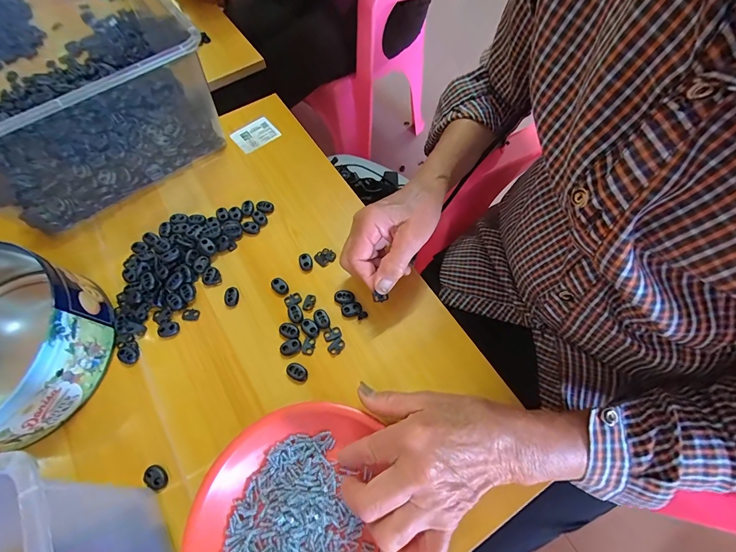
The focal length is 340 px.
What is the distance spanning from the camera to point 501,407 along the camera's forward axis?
0.266m

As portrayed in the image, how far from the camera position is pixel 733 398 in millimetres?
253

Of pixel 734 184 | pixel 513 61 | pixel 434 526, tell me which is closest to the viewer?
pixel 734 184

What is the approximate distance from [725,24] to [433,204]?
206 millimetres

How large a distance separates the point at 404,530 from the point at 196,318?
28.5 centimetres

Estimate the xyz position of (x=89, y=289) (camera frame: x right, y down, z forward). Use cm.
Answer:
(-28.9, 1.4, 35.1)

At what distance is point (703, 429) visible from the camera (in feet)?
0.854

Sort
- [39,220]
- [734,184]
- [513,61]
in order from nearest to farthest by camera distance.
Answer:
[734,184] → [513,61] → [39,220]

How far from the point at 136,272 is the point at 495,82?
1.519 feet

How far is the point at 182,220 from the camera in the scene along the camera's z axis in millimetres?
417

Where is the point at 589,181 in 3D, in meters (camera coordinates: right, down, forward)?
(0.139, -0.060, 0.213)

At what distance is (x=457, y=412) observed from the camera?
0.258m

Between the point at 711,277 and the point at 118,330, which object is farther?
the point at 118,330

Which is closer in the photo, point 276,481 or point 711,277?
point 711,277

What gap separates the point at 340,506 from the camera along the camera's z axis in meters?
0.287

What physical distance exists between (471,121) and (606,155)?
0.210m

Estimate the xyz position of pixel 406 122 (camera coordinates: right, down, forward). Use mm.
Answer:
(129, -510, 1130)

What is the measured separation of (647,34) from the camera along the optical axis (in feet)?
0.564

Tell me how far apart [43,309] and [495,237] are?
1.857 feet

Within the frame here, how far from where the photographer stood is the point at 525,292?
36.7 cm

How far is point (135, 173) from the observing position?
0.423 meters

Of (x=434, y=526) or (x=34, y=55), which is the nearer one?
(x=434, y=526)

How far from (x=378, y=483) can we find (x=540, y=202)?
0.970 ft
